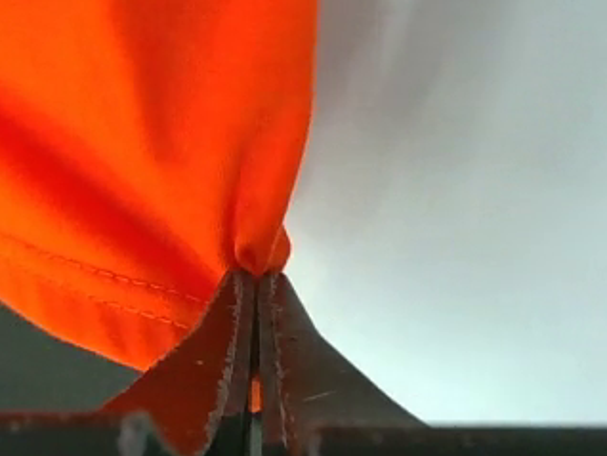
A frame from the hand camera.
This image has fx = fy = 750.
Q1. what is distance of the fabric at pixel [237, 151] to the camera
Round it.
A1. It's 16cm away.

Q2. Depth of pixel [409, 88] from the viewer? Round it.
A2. I'd estimate 17cm.

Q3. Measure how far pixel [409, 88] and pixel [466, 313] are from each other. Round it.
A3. ~6cm

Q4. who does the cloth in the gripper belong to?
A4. i can't tell who owns it from the photo.

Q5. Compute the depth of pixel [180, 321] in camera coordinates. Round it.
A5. I'd estimate 17cm.

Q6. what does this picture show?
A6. it's a close-up of a gripper holding a piece of bright orange stitched fabric, with a plain whitish surface behind it.

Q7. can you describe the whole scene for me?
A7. a gripper at the bottom of the view is pinching the edge of a bright orange cloth, which has lines of stitching along its hem. the cloth fills the left side, with a plain whitish surface to the right. there's also a dark greyish area in the lower left corner.

